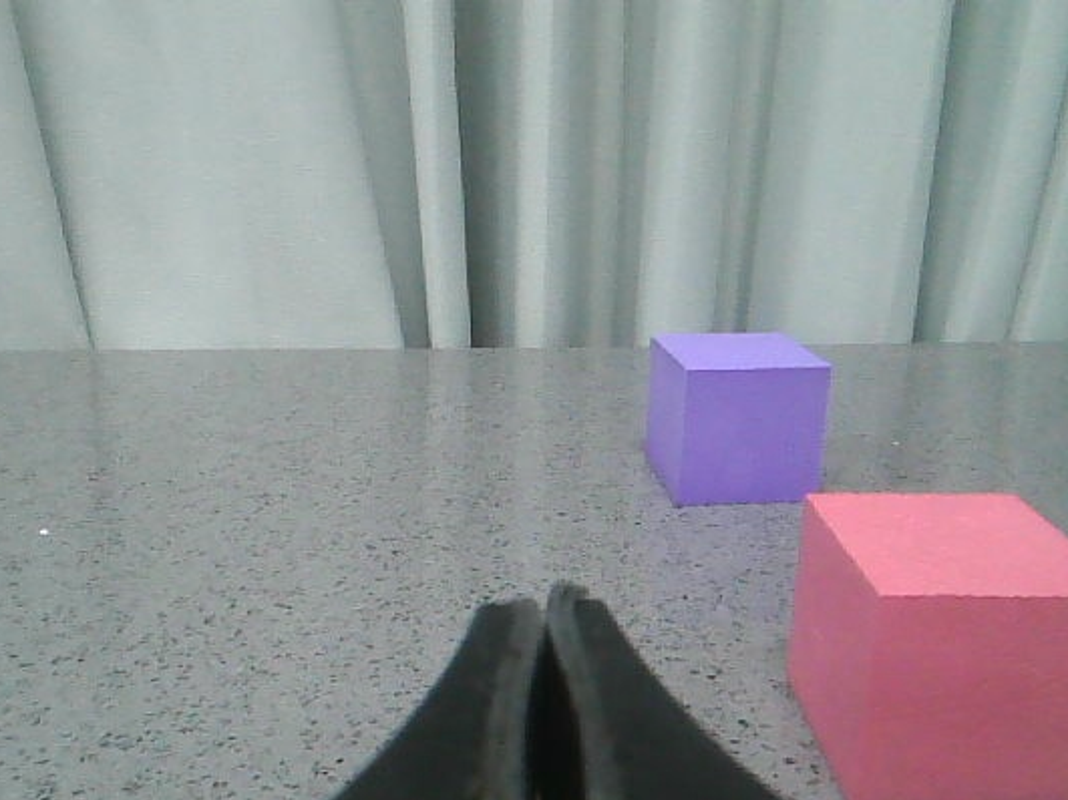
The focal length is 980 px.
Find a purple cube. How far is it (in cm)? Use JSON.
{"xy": [735, 401], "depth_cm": 39.9}
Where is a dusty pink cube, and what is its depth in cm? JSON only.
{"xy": [960, 644], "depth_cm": 22.6}
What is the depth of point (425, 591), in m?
0.34
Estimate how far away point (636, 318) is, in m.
0.69
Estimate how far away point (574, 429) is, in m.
0.50
